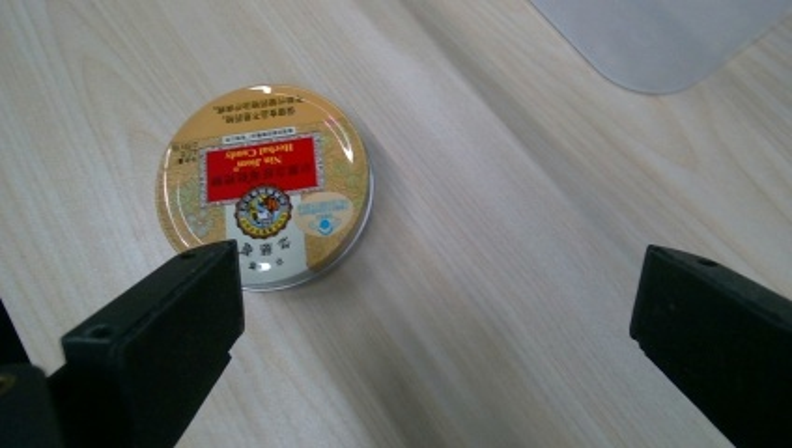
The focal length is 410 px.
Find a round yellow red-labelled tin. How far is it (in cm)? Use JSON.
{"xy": [266, 180], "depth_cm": 13.2}
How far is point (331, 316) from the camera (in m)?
0.143
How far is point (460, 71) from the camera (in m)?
0.167
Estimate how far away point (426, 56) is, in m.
0.169
